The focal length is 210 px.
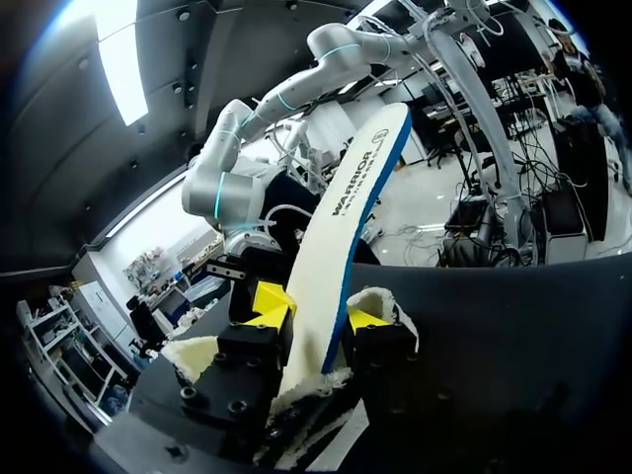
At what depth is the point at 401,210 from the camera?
2.292 meters

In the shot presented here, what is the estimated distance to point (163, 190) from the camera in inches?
139.93

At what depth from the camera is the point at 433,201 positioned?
2006 mm

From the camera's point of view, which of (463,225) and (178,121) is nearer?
(463,225)

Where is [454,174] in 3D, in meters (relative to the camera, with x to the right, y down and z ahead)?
(1.777, -0.757, 2.222)

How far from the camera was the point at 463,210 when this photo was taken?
35.30 inches

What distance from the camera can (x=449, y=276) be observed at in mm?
180

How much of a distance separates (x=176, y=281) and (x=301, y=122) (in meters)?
3.889

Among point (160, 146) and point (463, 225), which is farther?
point (160, 146)

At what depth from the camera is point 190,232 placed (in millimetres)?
3888

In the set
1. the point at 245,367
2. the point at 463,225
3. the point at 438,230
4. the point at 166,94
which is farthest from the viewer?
the point at 166,94

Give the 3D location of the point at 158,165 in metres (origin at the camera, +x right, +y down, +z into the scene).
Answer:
(-3.420, -1.438, 3.344)

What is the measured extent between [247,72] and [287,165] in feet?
10.663

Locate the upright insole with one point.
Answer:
[345, 207]

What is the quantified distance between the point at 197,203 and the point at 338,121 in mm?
5867

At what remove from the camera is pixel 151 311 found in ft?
9.523

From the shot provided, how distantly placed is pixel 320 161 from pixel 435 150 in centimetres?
240.2

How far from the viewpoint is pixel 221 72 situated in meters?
2.539
